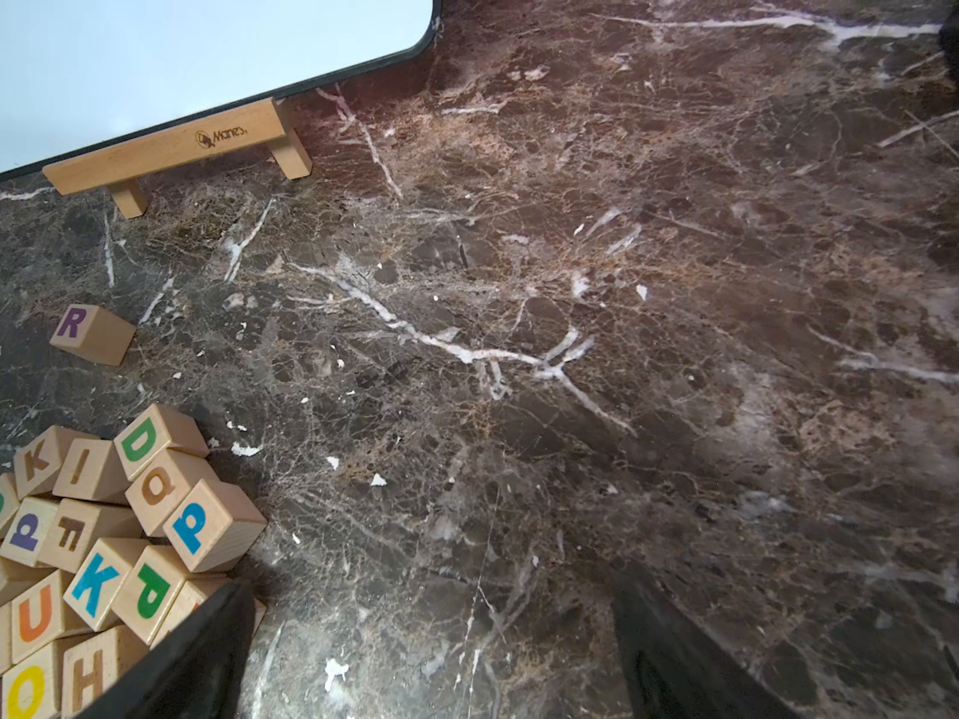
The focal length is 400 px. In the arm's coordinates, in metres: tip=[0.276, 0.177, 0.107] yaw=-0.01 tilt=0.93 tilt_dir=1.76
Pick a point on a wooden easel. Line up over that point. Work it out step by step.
Wooden easel: at (255, 123)
Spot straight below the gripper: (482, 589)
Gap right in the picture: about -0.125 m
Gap up in the picture: about 0.248 m
Picture right, in the arm's axes = (cos(yaw), sin(yaw)) = (cos(-0.01), sin(-0.01)) = (1.000, -0.010)
Picture up, in the arm's axes = (-sin(yaw), cos(yaw)) = (0.010, 1.000)
Move = gap right * picture right + gap up * picture up = -0.125 * (1.000, -0.010) + 0.248 * (0.010, 1.000) = (-0.123, 0.249) m
Target = tip + move = (0.276, 0.177) + (-0.123, 0.249) = (0.153, 0.426) m
Distance to move = sqrt((-0.123)^2 + 0.249^2) = 0.278 m
Already lined up (within 0.02 m)? 0.278 >= 0.02, so no
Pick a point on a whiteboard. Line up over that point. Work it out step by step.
Whiteboard: at (3, 85)
Spot straight below the gripper: (482, 589)
Gap right in the picture: about -0.298 m
Gap up in the picture: about 0.282 m
Picture right, in the arm's axes = (cos(yaw), sin(yaw)) = (cos(-0.01), sin(-0.01)) = (1.000, -0.010)
Picture up, in the arm's axes = (-sin(yaw), cos(yaw)) = (0.010, 1.000)
Move = gap right * picture right + gap up * picture up = -0.298 * (1.000, -0.010) + 0.282 * (0.010, 1.000) = (-0.295, 0.285) m
Target = tip + move = (0.276, 0.177) + (-0.295, 0.285) = (-0.019, 0.462) m
Distance to move = sqrt((-0.295)^2 + 0.285^2) = 0.410 m
Already lined up (within 0.02 m)? 0.410 >= 0.02, so no
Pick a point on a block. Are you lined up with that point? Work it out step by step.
Block: at (95, 335)
Spot straight below the gripper: (482, 589)
Gap right in the picture: about -0.247 m
Gap up in the picture: about 0.137 m
Picture right, in the arm's axes = (cos(yaw), sin(yaw)) = (cos(-0.01), sin(-0.01)) = (1.000, -0.010)
Picture up, in the arm's axes = (-sin(yaw), cos(yaw)) = (0.010, 1.000)
Move = gap right * picture right + gap up * picture up = -0.247 * (1.000, -0.010) + 0.137 * (0.010, 1.000) = (-0.246, 0.139) m
Target = tip + move = (0.276, 0.177) + (-0.246, 0.139) = (0.030, 0.316) m
Distance to move = sqrt((-0.246)^2 + 0.139^2) = 0.283 m
Lined up (within 0.02 m)? 0.283 >= 0.02, so no
